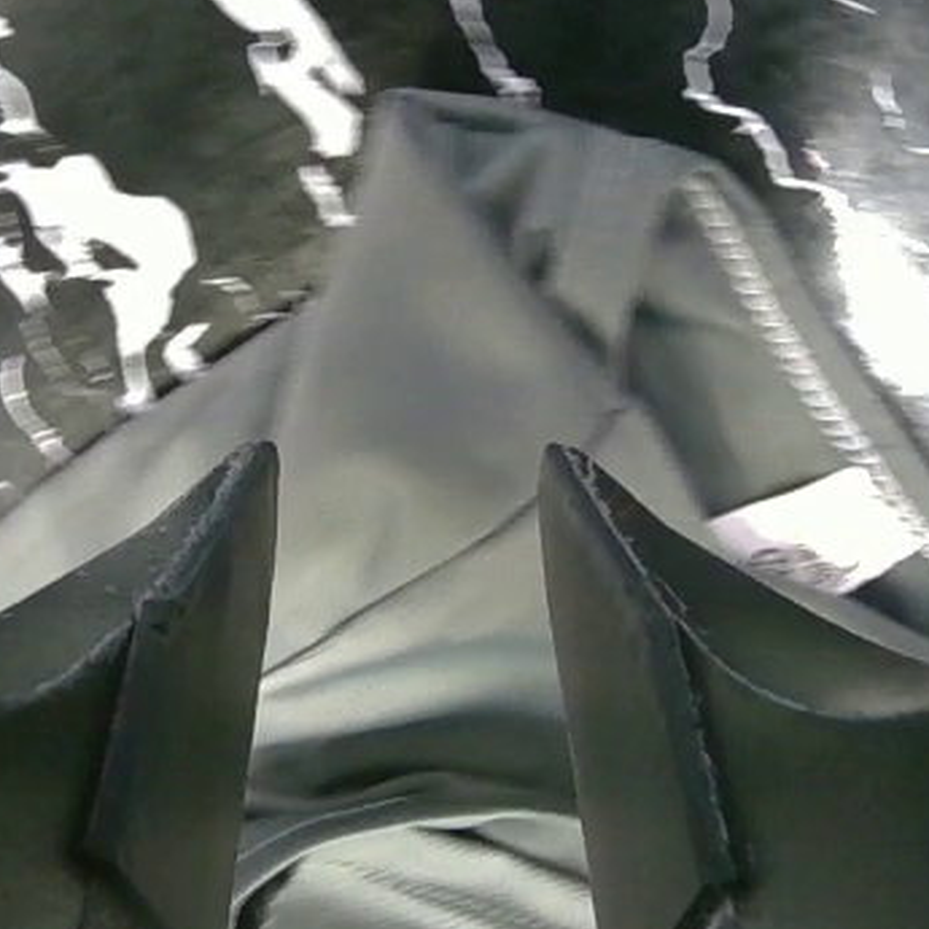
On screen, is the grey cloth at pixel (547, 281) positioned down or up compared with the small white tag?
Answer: up
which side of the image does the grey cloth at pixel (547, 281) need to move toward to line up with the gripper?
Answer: left
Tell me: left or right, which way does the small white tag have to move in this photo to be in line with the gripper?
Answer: left
